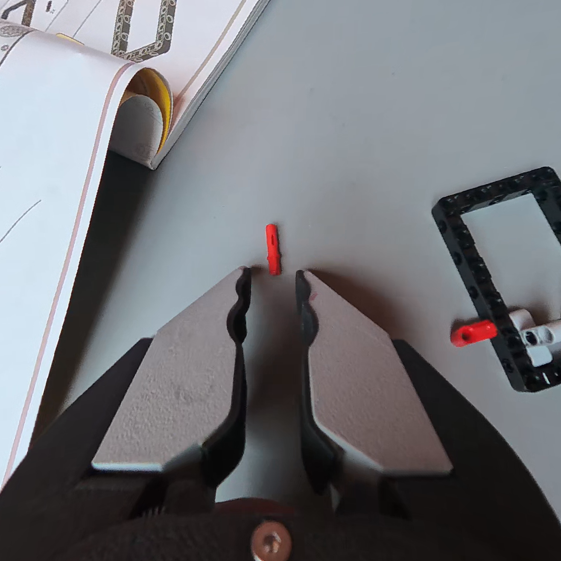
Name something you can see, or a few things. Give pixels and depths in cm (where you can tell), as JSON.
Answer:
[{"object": "open instruction booklet", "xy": [51, 28]}, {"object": "small red pin", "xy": [272, 249], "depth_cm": 15.6}, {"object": "red connector", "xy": [472, 331], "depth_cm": 14.0}]

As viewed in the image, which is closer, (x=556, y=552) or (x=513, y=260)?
(x=556, y=552)

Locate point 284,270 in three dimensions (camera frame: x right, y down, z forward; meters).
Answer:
(0.001, -0.004, 0.157)

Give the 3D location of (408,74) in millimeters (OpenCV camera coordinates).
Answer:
(66, -106, 188)

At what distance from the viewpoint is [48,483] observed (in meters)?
0.058

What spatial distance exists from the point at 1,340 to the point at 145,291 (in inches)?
2.19

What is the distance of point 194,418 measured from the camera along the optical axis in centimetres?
7.0

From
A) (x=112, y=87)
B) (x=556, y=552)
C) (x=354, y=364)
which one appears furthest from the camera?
(x=112, y=87)

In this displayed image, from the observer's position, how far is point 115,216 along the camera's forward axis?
0.166 metres

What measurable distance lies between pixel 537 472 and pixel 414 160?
144mm

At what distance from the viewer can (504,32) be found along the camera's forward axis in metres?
0.196

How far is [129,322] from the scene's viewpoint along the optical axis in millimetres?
150

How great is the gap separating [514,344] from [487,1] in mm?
188

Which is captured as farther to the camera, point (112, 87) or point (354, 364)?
point (112, 87)

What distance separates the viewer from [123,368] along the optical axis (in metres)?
0.083

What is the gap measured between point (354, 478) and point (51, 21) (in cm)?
25.8

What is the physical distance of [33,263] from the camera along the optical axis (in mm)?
130

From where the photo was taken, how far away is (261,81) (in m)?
0.189
